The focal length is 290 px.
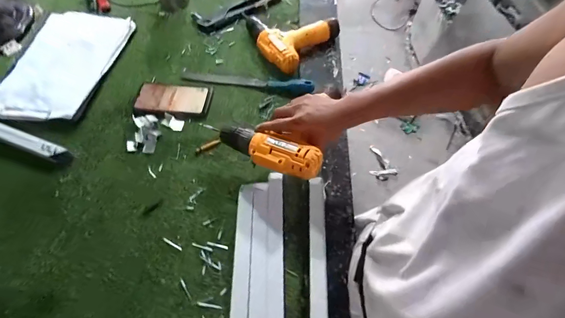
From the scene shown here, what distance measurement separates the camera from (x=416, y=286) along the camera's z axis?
26.3 centimetres

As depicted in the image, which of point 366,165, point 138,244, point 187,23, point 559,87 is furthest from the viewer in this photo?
point 366,165

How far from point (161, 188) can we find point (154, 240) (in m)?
0.096

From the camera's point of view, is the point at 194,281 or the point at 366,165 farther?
the point at 366,165

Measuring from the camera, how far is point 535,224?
6.64 inches

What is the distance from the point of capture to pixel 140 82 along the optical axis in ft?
2.176

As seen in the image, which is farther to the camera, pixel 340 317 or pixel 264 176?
pixel 264 176

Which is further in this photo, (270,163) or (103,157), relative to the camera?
(103,157)

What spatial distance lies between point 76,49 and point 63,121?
0.248 m

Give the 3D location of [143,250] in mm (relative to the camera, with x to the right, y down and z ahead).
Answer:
(-240, 158, 503)

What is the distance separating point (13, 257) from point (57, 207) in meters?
0.097

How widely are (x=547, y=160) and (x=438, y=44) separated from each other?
1.659 meters

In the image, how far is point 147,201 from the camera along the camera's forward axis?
539 mm

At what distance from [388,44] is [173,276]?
6.413 feet

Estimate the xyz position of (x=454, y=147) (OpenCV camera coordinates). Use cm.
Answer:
(89.8, -5.9, 152.0)

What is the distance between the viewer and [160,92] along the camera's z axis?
0.647m

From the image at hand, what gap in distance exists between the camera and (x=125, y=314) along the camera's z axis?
0.450 m

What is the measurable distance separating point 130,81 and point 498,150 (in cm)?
69.0

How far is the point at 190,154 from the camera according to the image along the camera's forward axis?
1.915 ft

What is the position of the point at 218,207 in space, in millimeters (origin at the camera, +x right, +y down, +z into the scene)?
(-116, 89, 534)

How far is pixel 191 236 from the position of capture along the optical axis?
0.509 meters

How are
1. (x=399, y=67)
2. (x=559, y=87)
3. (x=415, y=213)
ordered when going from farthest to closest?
1. (x=399, y=67)
2. (x=415, y=213)
3. (x=559, y=87)

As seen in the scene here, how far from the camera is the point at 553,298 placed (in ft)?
0.533
